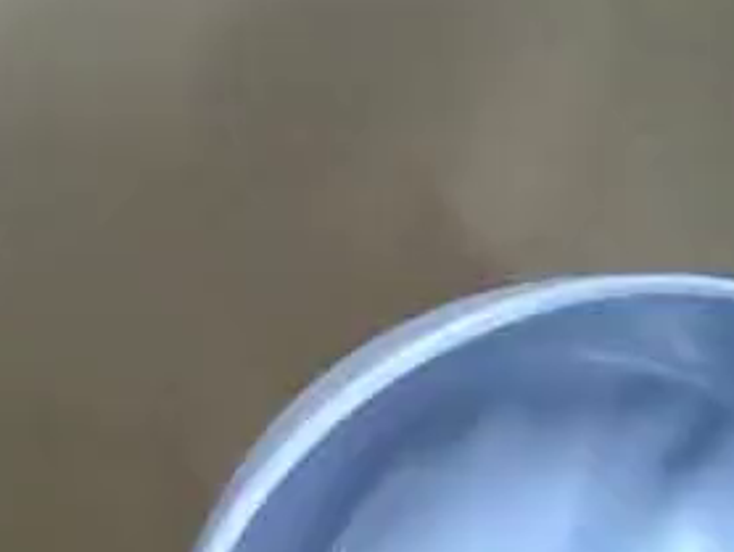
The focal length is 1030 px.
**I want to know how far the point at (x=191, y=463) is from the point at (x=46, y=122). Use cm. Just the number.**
7.5

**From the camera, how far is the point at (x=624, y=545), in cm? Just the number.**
18.8

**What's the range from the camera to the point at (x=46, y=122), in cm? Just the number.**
19.3

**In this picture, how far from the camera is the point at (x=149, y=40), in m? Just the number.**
0.196

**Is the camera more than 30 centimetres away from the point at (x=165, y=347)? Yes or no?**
No

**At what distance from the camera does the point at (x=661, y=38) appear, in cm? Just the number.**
22.5

